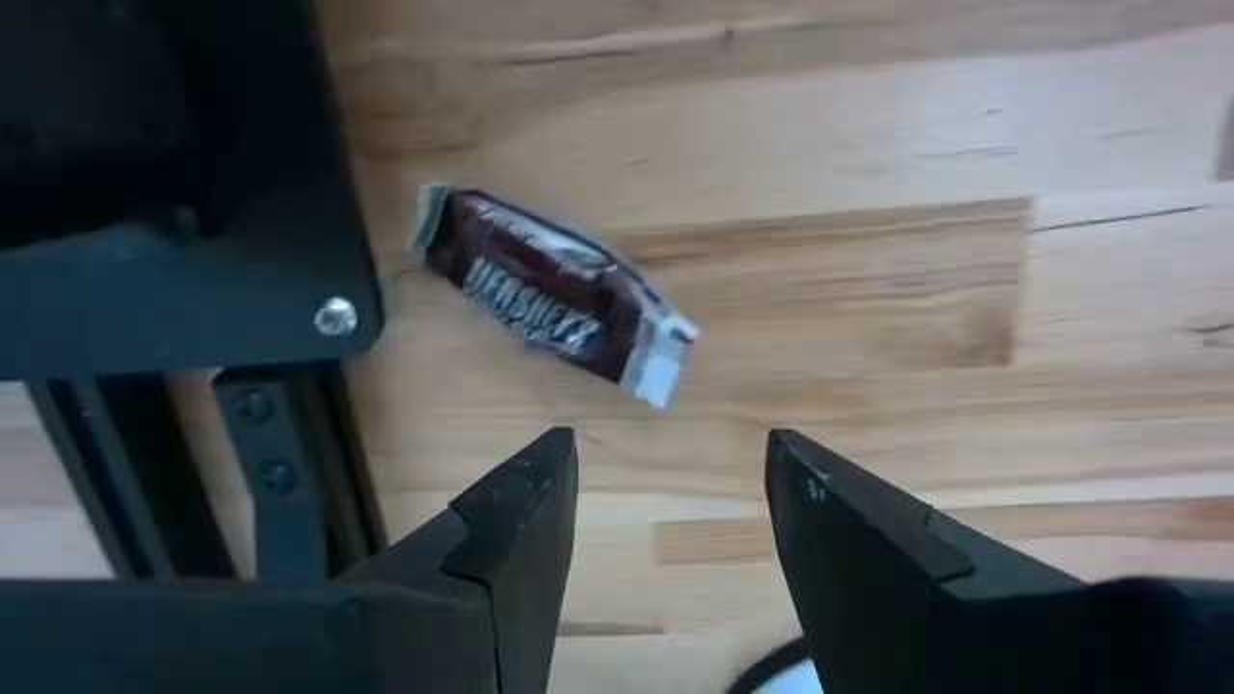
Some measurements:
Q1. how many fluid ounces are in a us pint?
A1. 16 fluid ounces

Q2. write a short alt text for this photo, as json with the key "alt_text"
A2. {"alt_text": "a wrapped hershey's chocolate bar on a wooden surface, seen between the open black jaws of a gripper"}

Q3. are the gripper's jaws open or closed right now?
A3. open

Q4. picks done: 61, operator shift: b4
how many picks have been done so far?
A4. 61 picks have been done so far.

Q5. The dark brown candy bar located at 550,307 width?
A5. My estimate is 30 mm.

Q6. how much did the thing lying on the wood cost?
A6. the photo doesn't show a price, so i can't tell.

